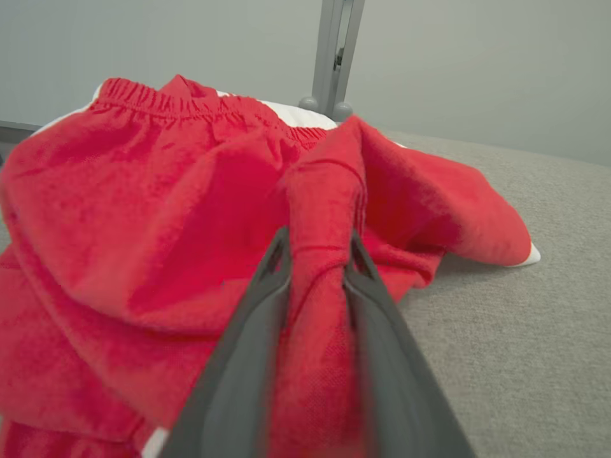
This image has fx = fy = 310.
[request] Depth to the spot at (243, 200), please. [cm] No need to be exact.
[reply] Approximately 12 cm.
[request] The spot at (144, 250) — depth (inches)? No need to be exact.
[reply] Approximately 4 in.
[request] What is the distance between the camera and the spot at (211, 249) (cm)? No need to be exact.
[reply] Approximately 11 cm.
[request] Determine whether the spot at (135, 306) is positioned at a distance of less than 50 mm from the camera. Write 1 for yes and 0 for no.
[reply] 0
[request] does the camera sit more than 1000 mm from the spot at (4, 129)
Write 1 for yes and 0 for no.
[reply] 0
